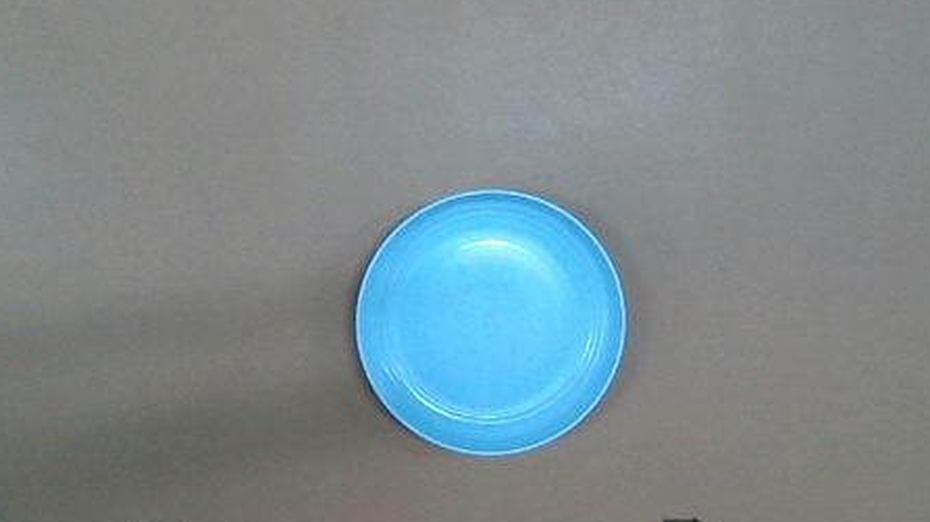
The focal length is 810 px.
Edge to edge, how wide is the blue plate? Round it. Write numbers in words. twenty centimetres
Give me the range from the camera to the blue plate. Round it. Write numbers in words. sixty-one centimetres
